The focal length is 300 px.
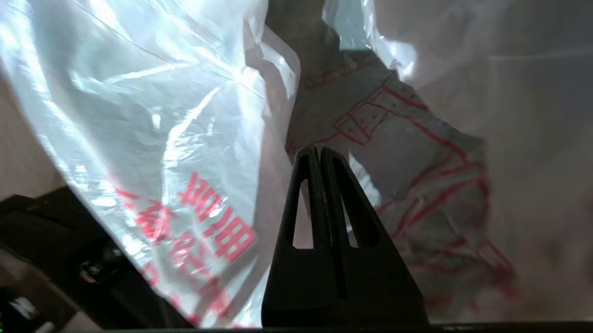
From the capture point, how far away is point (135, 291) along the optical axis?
348mm

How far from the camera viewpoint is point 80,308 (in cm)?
31.6

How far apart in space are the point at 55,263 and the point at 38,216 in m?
0.091

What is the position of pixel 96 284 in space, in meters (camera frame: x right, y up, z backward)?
(-0.222, -0.133, -0.334)

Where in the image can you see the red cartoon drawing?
(417, 184)

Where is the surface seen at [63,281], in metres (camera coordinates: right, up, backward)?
(-0.247, -0.124, -0.318)

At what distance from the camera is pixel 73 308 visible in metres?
0.327

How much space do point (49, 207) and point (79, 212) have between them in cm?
4.7

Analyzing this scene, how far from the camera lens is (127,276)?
0.352 metres

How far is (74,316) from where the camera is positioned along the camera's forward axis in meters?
0.335

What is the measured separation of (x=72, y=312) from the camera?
0.333 meters

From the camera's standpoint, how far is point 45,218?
37.0 centimetres

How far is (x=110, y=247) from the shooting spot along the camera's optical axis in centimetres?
35.5
